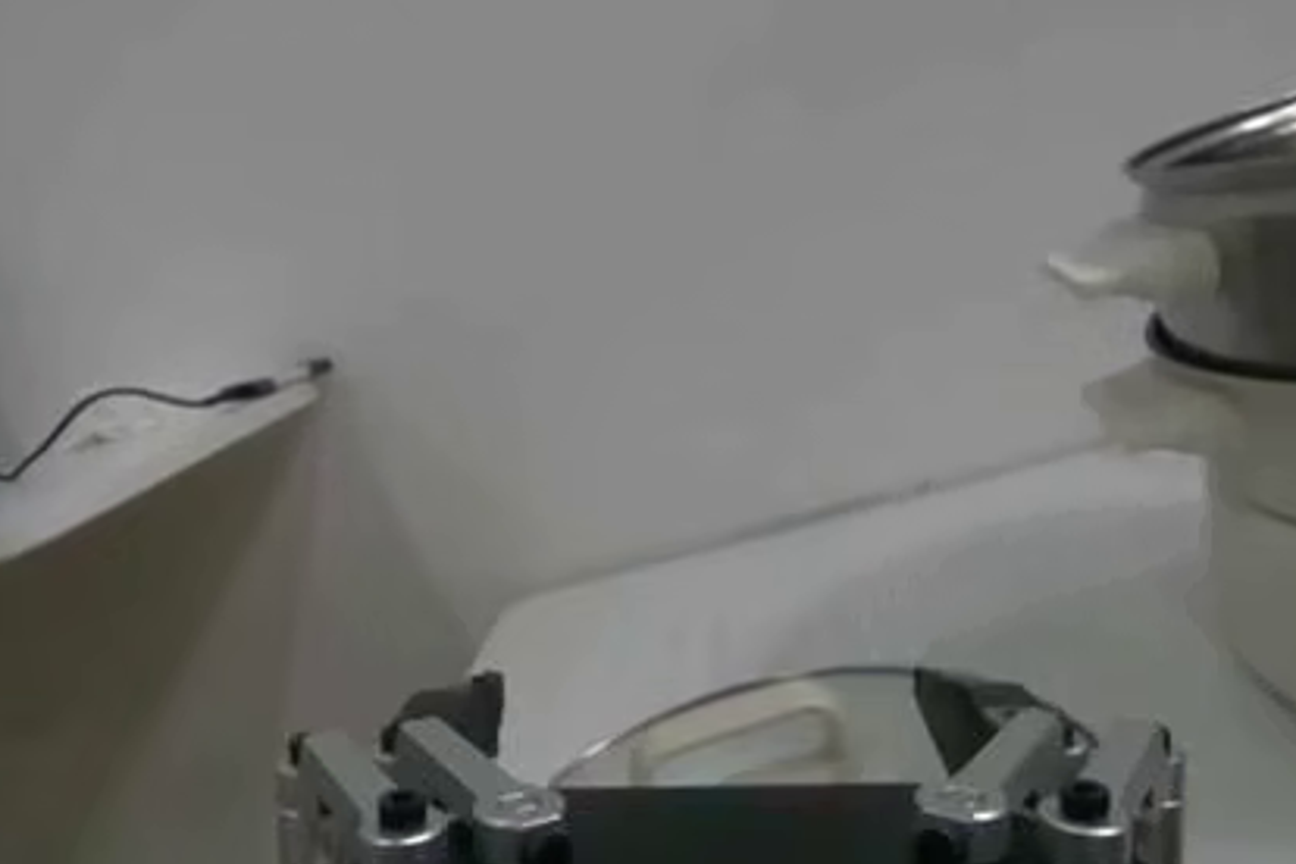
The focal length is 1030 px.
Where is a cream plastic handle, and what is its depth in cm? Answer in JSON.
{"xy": [1144, 261], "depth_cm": 35.8}
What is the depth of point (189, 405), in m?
0.71
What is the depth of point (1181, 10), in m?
0.66
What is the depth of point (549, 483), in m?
0.79
